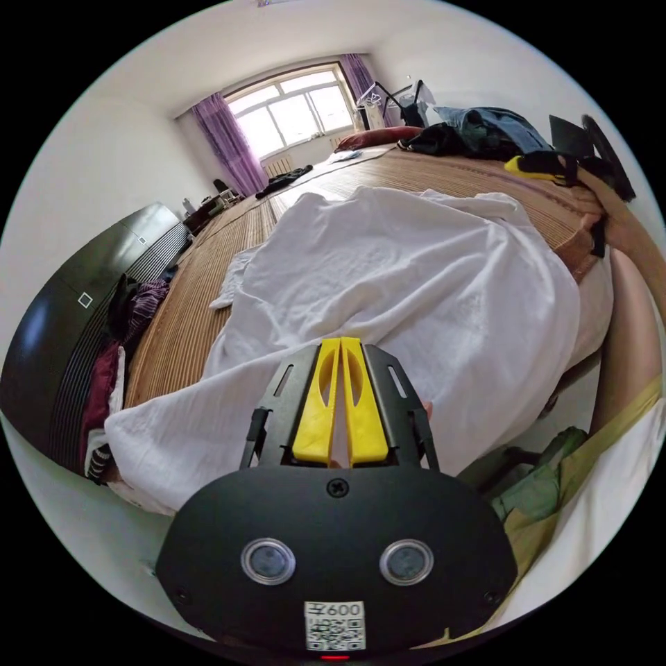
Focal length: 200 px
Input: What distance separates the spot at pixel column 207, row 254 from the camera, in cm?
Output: 74.8 cm
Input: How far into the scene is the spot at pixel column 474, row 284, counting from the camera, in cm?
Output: 21.0 cm
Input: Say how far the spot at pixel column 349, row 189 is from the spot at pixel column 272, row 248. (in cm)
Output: 42.4 cm
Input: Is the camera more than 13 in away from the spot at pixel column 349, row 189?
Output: yes
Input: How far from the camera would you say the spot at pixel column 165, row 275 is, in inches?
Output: 32.6 in
